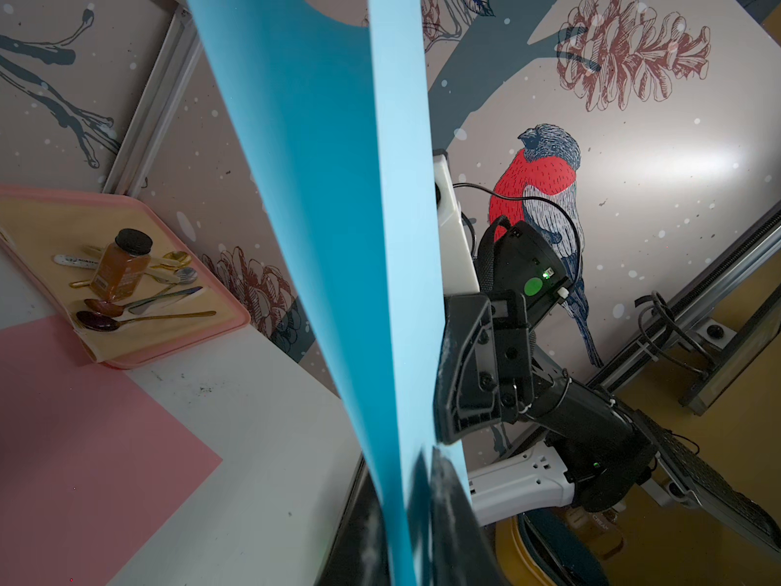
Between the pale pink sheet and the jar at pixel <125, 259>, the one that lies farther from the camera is the jar.
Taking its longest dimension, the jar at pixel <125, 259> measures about 11.2 centimeters.
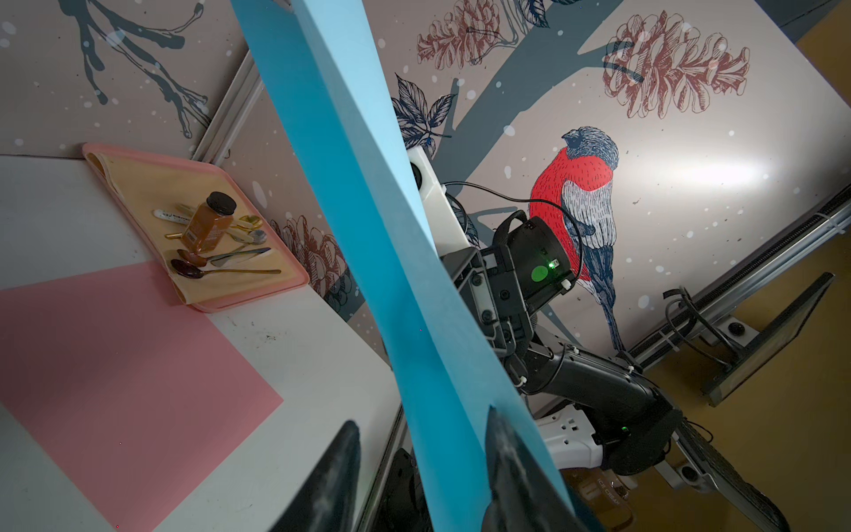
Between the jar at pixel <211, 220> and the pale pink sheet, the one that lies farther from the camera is the jar.
